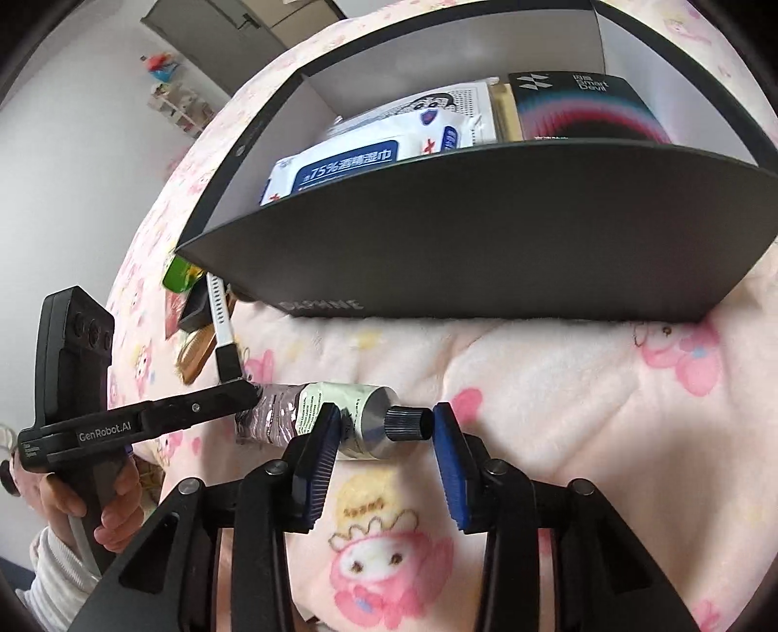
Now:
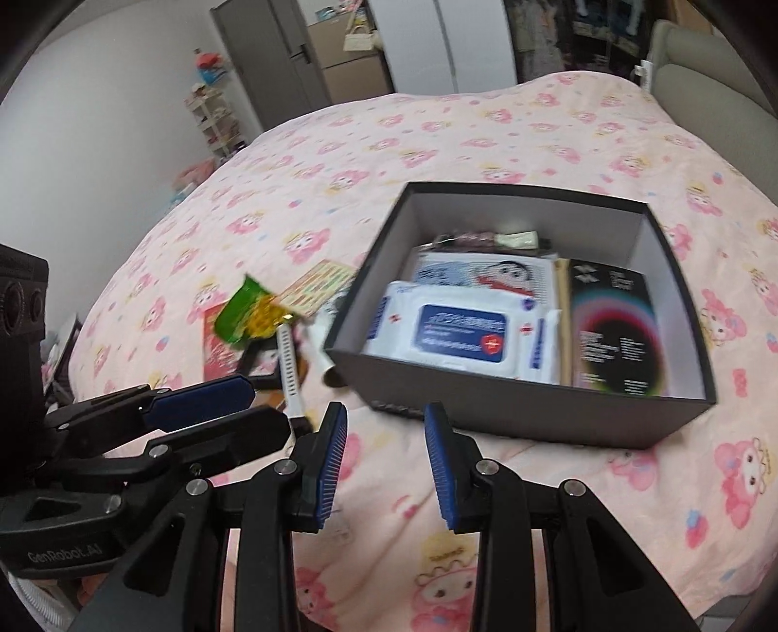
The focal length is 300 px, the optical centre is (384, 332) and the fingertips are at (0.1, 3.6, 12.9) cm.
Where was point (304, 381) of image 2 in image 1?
[233, 309]
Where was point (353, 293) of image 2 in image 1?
[220, 184]
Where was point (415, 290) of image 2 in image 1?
[298, 158]
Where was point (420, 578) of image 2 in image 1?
[335, 540]
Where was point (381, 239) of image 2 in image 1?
[260, 125]
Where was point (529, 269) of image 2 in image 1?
[451, 95]
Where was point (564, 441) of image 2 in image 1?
[551, 314]
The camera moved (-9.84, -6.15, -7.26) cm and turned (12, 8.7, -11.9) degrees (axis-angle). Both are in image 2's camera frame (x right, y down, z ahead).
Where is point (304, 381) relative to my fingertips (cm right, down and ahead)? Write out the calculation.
Match in image 1: (233, 309)
Lens distortion: too large to triangulate
Depth by eye ≈ 32.3 cm
Right of the camera ≈ -8.9 cm
Down from the camera ≈ 5.4 cm
Offset = (right, down, depth) - fingertips = (-8.9, 5.4, 32.3) - (0.1, 3.6, 12.9) = (-9.0, 1.8, 19.4) cm
Between the fingers? no
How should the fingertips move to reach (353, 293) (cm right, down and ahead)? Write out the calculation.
Match in image 1: (220, 184)
Lens distortion: too large to triangulate
Depth by eye ≈ 24.5 cm
Right of the camera = (x - centre x) * depth / focal length = (353 - 384) * 24.5 / 300 = -2.5 cm
Down from the camera = (y - centre y) * depth / focal length = (293 - 332) * 24.5 / 300 = -3.2 cm
Offset = (right, down, depth) - fingertips = (-2.5, -3.2, 24.5) - (0.1, 3.6, 12.9) = (-2.6, -6.8, 11.6) cm
Between the fingers? no
